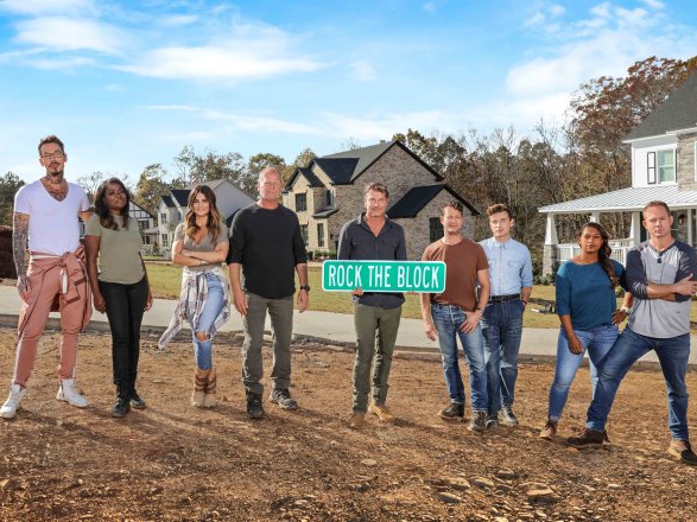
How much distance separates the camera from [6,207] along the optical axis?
6696cm

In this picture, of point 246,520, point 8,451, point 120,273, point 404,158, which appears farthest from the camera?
point 404,158

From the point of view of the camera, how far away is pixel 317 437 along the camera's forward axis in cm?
568

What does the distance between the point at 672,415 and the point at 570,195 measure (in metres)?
36.4

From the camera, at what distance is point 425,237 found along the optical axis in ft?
138

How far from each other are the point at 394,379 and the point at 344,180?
35465mm

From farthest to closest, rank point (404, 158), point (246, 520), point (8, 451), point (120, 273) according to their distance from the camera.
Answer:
point (404, 158)
point (120, 273)
point (8, 451)
point (246, 520)

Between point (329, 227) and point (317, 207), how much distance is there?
233 centimetres

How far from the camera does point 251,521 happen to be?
13.2 ft

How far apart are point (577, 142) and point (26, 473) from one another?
4410cm

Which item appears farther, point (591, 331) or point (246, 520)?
point (591, 331)

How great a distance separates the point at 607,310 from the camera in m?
5.53

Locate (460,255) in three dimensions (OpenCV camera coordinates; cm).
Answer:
(97, -5, 588)

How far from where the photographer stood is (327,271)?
5.63m

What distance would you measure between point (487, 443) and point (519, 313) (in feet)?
3.87

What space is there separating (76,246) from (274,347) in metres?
2.08

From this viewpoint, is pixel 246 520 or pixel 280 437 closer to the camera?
pixel 246 520

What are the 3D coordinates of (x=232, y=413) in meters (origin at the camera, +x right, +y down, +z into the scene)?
(-1.10, 1.44, 6.40)

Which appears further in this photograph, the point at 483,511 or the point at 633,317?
the point at 633,317

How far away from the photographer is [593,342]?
18.4 feet

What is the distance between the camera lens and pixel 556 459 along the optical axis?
5.25 meters

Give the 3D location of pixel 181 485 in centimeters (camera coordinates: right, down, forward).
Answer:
(-112, 151, 455)

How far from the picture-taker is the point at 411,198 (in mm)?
42771
